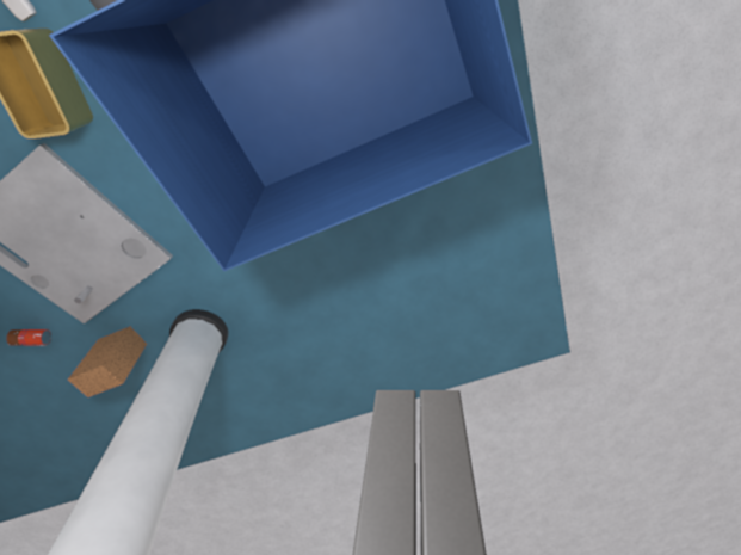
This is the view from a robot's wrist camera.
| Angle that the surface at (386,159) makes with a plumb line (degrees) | 0 |
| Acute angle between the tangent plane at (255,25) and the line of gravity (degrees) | 90 |
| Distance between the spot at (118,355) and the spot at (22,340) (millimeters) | 162 |
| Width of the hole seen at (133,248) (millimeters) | 34 |
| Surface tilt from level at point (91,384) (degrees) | 0 |
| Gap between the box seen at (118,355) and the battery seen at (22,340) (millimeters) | 69 |
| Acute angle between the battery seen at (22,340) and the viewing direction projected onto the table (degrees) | 86 |
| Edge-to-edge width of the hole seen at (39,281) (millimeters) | 25 |
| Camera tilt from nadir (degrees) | 31 |
